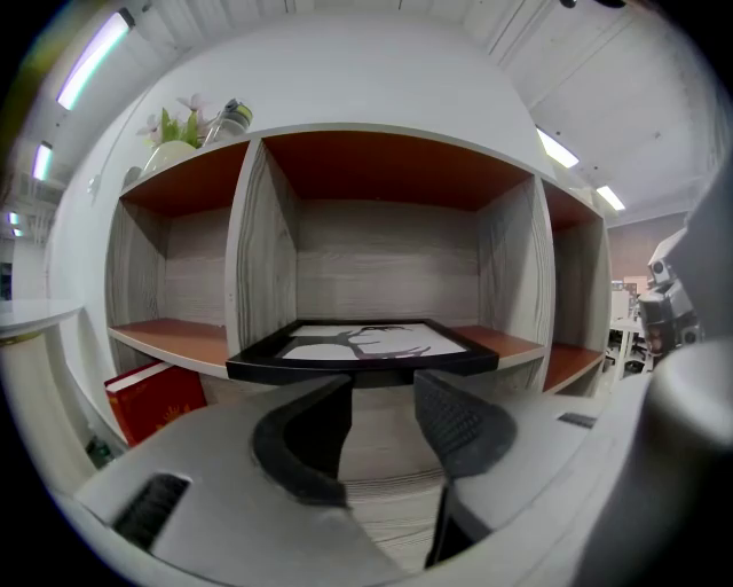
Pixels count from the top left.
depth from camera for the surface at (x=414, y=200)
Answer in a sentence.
The surface at (x=414, y=200) sits about 24.4 centimeters away.
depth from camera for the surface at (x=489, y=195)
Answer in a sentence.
The surface at (x=489, y=195) sits about 20.6 centimeters away.
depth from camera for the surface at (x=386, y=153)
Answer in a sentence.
The surface at (x=386, y=153) sits about 14.8 centimeters away.
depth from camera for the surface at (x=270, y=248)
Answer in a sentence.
The surface at (x=270, y=248) sits about 16.4 centimeters away.
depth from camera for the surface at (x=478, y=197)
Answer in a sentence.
The surface at (x=478, y=197) sits about 21.8 centimeters away.
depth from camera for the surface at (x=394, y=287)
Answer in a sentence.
The surface at (x=394, y=287) sits about 25.6 centimeters away.
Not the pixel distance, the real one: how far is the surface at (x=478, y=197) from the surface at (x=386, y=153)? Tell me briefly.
About 15.9 centimeters apart.
